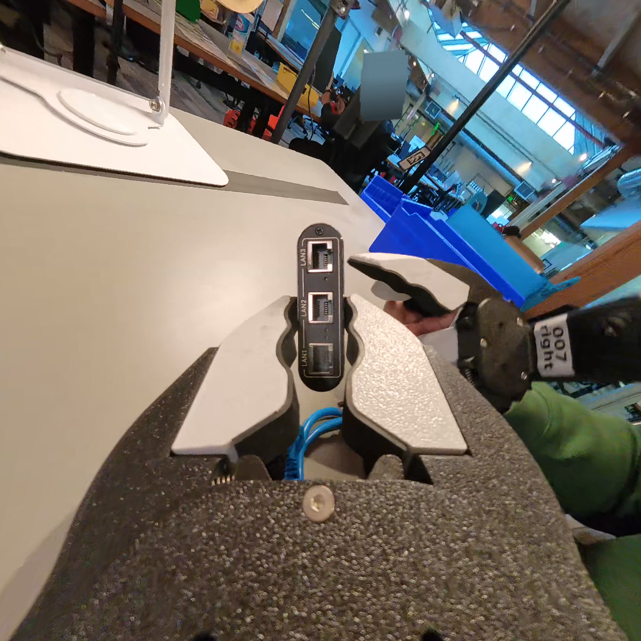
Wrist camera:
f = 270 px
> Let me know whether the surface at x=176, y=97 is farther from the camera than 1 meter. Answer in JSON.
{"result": true}
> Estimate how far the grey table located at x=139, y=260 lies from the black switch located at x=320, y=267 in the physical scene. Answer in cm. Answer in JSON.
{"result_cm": 16}
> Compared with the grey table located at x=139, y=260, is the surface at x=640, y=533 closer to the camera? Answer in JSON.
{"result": false}
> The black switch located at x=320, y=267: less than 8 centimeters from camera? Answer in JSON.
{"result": false}
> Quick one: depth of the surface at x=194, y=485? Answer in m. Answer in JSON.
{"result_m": 0.06}
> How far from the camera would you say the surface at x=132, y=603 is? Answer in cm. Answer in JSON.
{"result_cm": 4}
